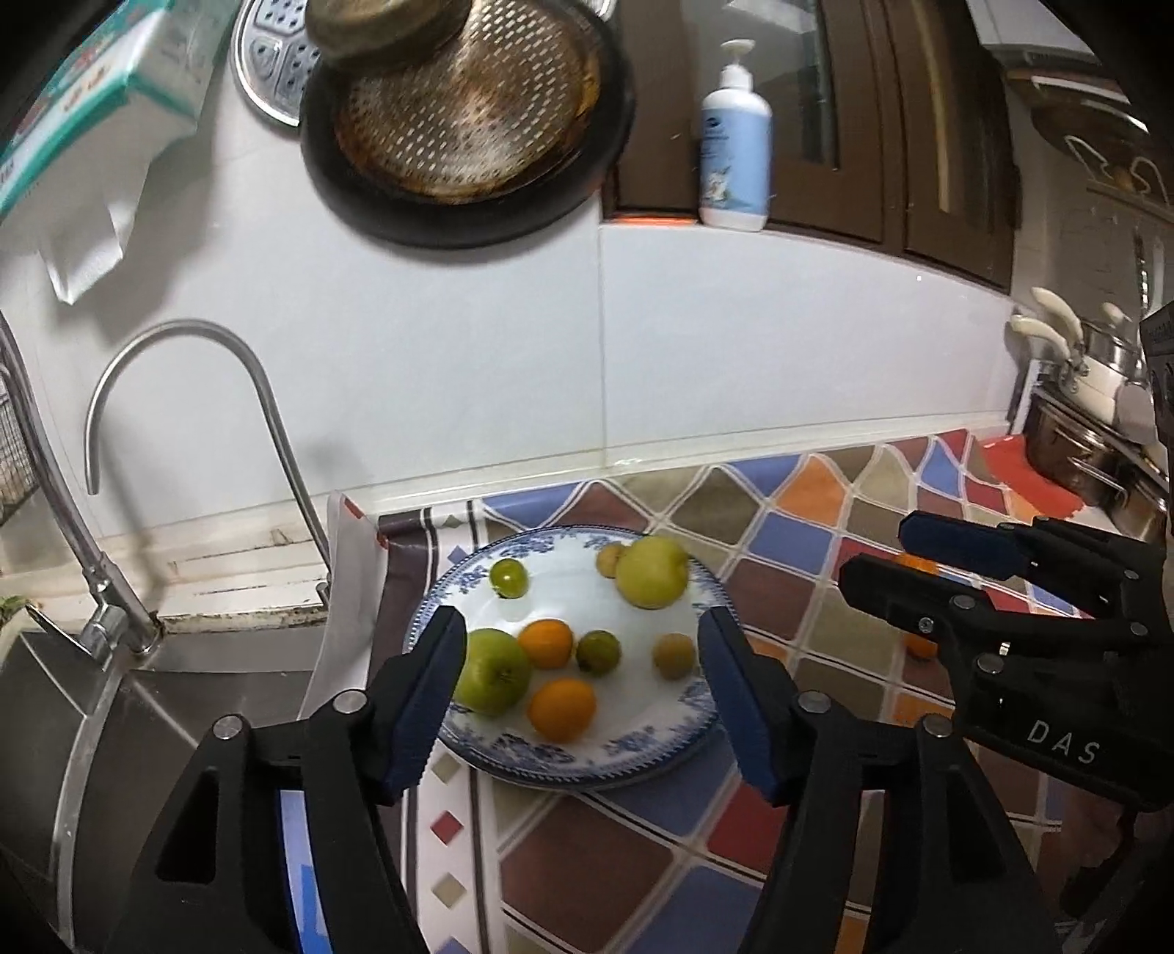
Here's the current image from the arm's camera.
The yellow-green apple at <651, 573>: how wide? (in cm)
roughly 5.0 centimetres

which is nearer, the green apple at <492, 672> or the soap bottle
the green apple

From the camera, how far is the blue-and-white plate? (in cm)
roughly 21.1 centimetres

